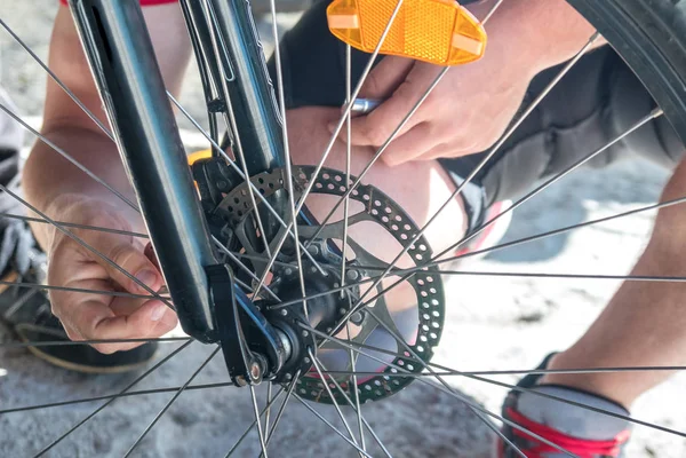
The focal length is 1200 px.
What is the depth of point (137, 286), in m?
0.788
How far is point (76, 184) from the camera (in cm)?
88.8
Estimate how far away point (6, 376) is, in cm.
105.1
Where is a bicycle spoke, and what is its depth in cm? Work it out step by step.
Pixel: (473, 172)
Endpoints: (334, 330), (597, 32)
Size in the image = sqrt((597 - 334)^2 + (330 - 32)^2) = 397 px
Physical size ≈ 25.1 cm
Depth = focal length * physical size / size in the image = 1200 * 25.1 / 397 = 75.9 cm
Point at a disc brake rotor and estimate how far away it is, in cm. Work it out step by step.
Pixel: (358, 269)
Endpoints: (294, 166), (408, 384)
Size in the image = sqrt((408 - 294)^2 + (384 - 166)^2) = 246 px
Physical size ≈ 15.5 cm
Depth = focal length * physical size / size in the image = 1200 * 15.5 / 246 = 75.6 cm
